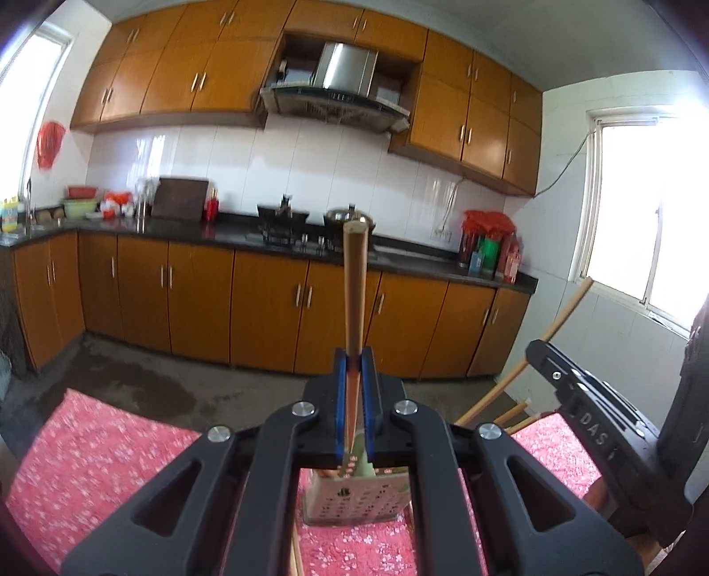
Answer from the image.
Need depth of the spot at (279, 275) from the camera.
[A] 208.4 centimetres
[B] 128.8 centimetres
[B]
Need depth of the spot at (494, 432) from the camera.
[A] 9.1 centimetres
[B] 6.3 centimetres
[B]
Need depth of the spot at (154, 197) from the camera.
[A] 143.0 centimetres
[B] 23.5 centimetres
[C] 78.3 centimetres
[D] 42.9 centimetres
[A]
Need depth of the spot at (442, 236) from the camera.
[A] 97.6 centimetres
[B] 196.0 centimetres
[B]
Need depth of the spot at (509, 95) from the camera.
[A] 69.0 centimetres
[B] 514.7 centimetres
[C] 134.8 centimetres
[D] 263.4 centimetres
[C]
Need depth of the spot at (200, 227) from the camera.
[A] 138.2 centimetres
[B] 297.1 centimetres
[A]
